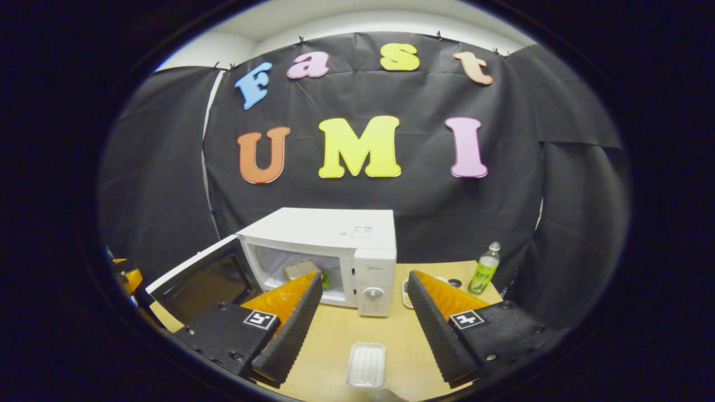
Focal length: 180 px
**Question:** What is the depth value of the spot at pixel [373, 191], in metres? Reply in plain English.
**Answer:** In this image, the depth of the spot at pixel [373, 191] is roughly 0.763 m.

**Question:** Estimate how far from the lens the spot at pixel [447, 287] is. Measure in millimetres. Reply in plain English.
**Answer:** Along the camera's viewing axis, the spot at pixel [447, 287] is 104 mm out.

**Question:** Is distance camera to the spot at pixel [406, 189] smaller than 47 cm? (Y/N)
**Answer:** N

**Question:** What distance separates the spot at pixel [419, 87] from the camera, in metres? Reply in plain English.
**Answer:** The range from the camera to the spot at pixel [419, 87] is 0.633 m.

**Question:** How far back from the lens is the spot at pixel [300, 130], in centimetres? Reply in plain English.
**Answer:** The spot at pixel [300, 130] has a depth from the camera of 73.1 cm.

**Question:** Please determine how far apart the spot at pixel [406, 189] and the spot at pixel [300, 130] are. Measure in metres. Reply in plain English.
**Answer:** The actual distance between the spot at pixel [406, 189] and the spot at pixel [300, 130] is close to 0.570 m.

